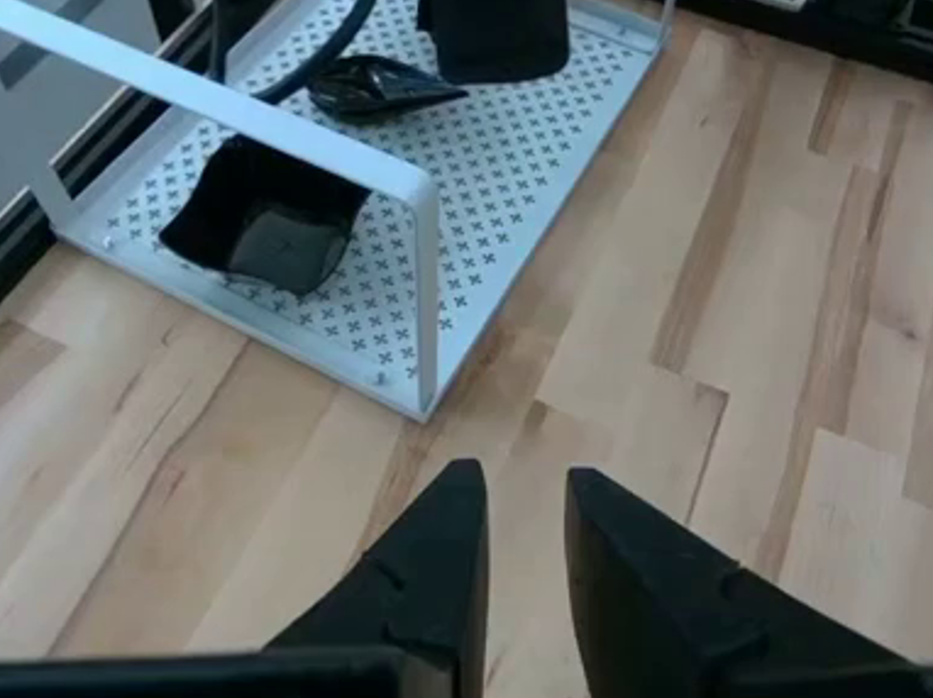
Prompt: How far ahead of your fingertips is the square plate seen at (262,225), counting only the way the gripper faces? Round it.
Response: 13 inches

Prompt: How far do the fingertips need to slide left or right to match up with the square plate seen at (262,225)? Round it.
Response: left 5 inches

Prompt: What forward distance along the approach axis separates the fingertips from the teardrop plate seen at (379,84)? Round it.
Response: 16 inches

Prompt: Looking at the gripper, is the teardrop plate seen at (379,84) off to its left or its right?
Response: left

Prompt: wrist camera: gripper needs up or down to point at the teardrop plate seen at (379,84)?
Response: up

